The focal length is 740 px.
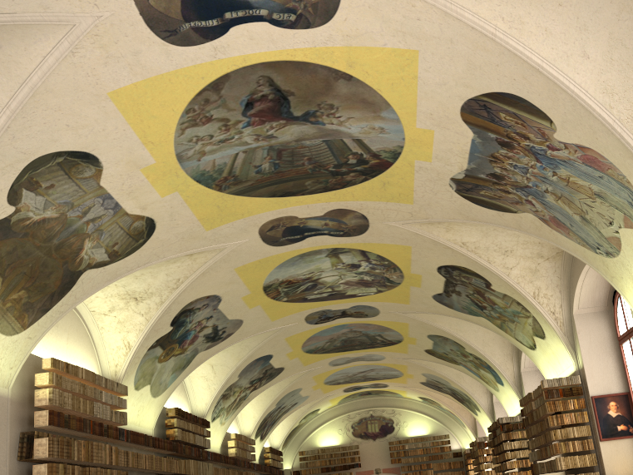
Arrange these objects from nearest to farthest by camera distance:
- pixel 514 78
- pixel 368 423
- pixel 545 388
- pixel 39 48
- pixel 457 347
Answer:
pixel 39 48 < pixel 514 78 < pixel 545 388 < pixel 457 347 < pixel 368 423

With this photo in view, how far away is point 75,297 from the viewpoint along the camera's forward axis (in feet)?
46.1

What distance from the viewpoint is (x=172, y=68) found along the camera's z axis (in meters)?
10.2

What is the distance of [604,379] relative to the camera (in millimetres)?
16213

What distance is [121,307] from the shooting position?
1711 centimetres

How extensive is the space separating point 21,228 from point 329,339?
16.5 meters

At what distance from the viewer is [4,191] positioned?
35.2ft

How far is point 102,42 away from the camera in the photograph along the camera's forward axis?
30.6 ft

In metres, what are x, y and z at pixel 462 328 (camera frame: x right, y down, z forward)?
(4.77, 2.95, 23.75)

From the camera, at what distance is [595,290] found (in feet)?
53.8

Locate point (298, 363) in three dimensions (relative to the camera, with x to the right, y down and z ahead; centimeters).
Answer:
(-72, 499, 2891)

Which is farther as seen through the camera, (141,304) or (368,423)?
(368,423)

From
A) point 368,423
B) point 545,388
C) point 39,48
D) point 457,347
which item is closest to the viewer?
point 39,48

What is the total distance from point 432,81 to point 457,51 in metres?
0.86

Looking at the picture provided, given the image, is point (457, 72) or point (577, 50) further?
point (457, 72)

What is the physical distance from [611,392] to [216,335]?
1066 centimetres

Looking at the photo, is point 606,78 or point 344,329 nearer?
point 606,78

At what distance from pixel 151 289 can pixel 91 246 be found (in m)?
3.73

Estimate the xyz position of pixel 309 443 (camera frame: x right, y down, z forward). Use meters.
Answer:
(-0.43, 11.76, 41.46)

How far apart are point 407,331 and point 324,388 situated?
11.4m

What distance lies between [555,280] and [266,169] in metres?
7.54

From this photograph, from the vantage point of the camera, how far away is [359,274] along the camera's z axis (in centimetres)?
1977

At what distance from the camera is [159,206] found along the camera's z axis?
13462 mm
